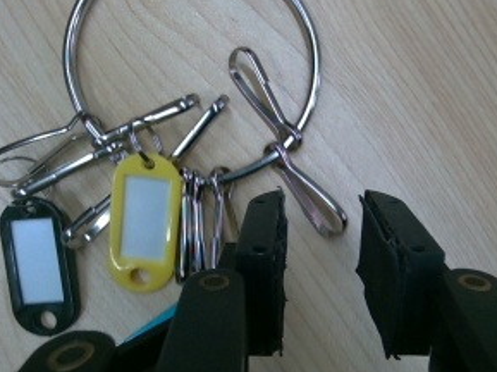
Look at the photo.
When swapping the yellow key tag at pixel [147, 179] and the black tag at pixel [38, 259], which object travels toward the right of the frame: the black tag at pixel [38, 259] or the yellow key tag at pixel [147, 179]?
a. the yellow key tag
b. the black tag
-> b
Suppose a detector swapped the horizontal pixel positions of the black tag at pixel [38, 259] and the yellow key tag at pixel [147, 179], with x growing rightward. Would the x-value it gives the yellow key tag at pixel [147, 179] be too large or too small?
a. too large
b. too small
-> b
In standard image coordinates, where y grows downward, which of the yellow key tag at pixel [147, 179] or the black tag at pixel [38, 259] has the larger y value?
a. the yellow key tag
b. the black tag
-> b
